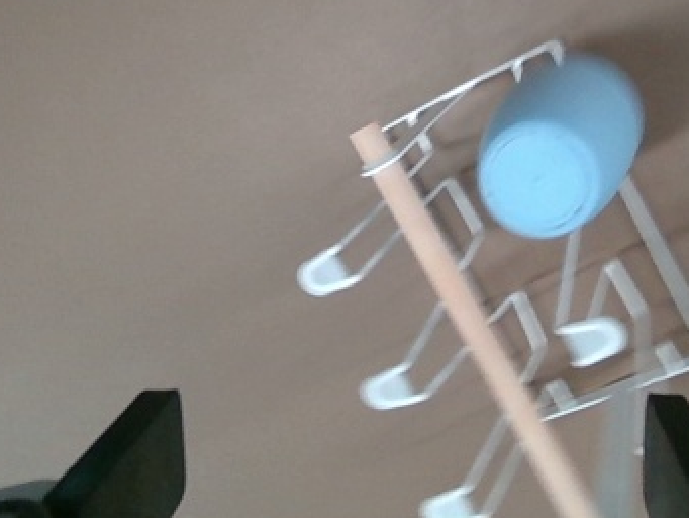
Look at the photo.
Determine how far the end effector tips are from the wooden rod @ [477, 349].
189 mm

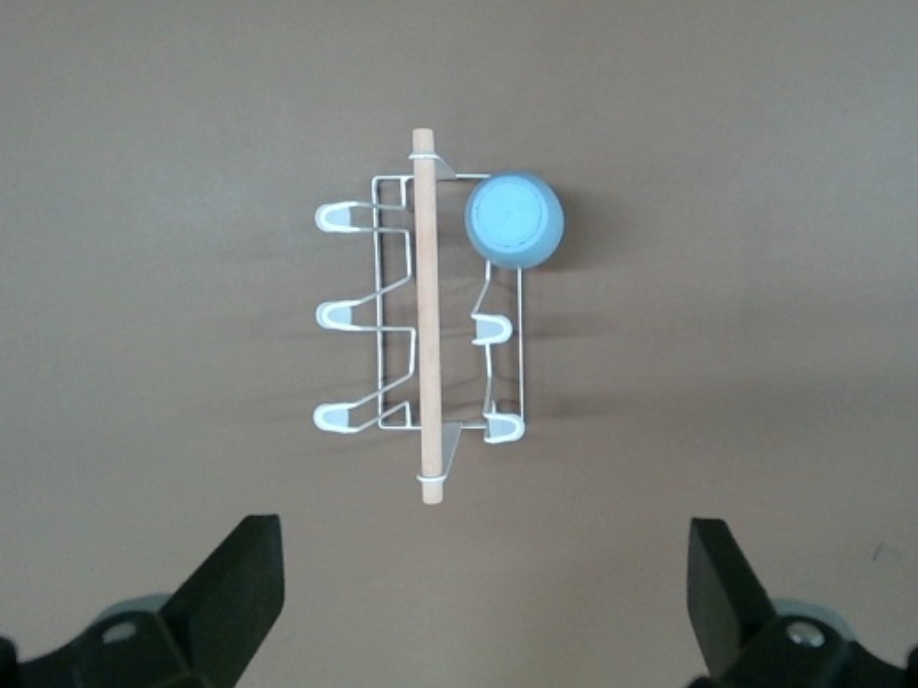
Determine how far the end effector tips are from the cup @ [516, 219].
326 mm

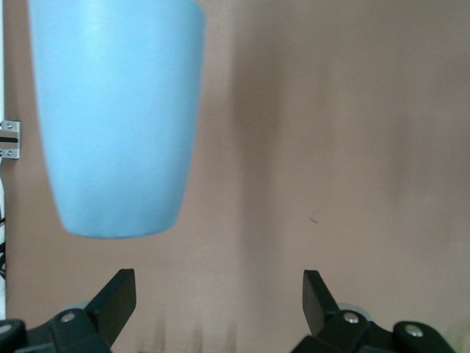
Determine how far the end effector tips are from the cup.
118 mm

